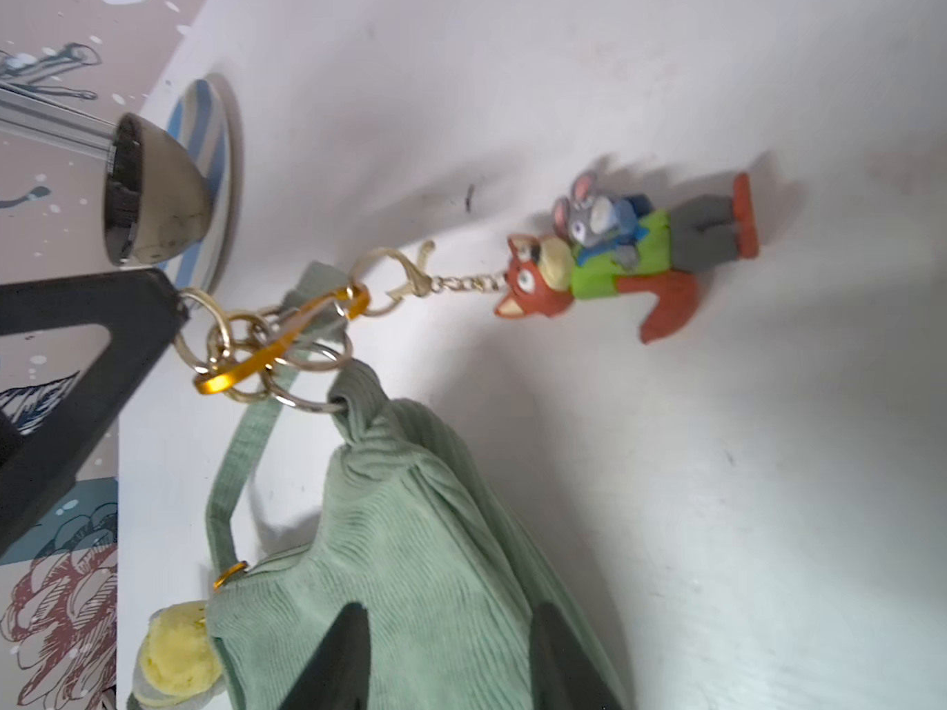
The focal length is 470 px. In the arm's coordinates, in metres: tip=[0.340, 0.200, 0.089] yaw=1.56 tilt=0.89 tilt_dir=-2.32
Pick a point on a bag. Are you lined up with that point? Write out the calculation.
Bag: pixel (419, 548)
Going straight down, the gripper lands at: (618, 540)
Offset right in the picture ≈ -0.058 m
Offset up in the picture ≈ -0.006 m
Picture right, in the arm's axes = (cos(yaw), sin(yaw)) = (cos(1.56), sin(1.56)) = (0.011, 1.000)
Picture up, in the arm's axes = (-sin(yaw), cos(yaw)) = (-1.000, 0.011)
Move = offset right × picture right + offset up × picture up = -0.058 × (0.011, 1.000) + (-0.006) × (-1.000, 0.011) = (0.005, -0.058) m
Goal = tip + move = (0.340, 0.200) + (0.005, -0.058) = (0.345, 0.142) m
Distance to move = √(0.005² + (-0.058)²) = 0.058 m
Lined up (within 0.02 m)? 0.058 ≥ 0.02, so no
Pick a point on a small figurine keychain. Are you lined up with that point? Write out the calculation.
Small figurine keychain: pixel (617, 247)
Going straight down, the gripper lands at: (618, 540)
Offset right in the picture ≈ 0.012 m
Offset up in the picture ≈ 0.087 m
Picture right, in the arm's axes = (cos(yaw), sin(yaw)) = (cos(1.56), sin(1.56)) = (0.011, 1.000)
Picture up, in the arm's axes = (-sin(yaw), cos(yaw)) = (-1.000, 0.011)
Move = offset right × picture right + offset up × picture up = 0.012 × (0.011, 1.000) + 0.087 × (-1.000, 0.011) = (-0.087, 0.013) m
Goal = tip + move = (0.340, 0.200) + (-0.087, 0.013) = (0.253, 0.213) m
Distance to move = √((-0.087)² + 0.013²) = 0.088 m
Lined up (within 0.02 m)? 0.088 ≥ 0.02, so no
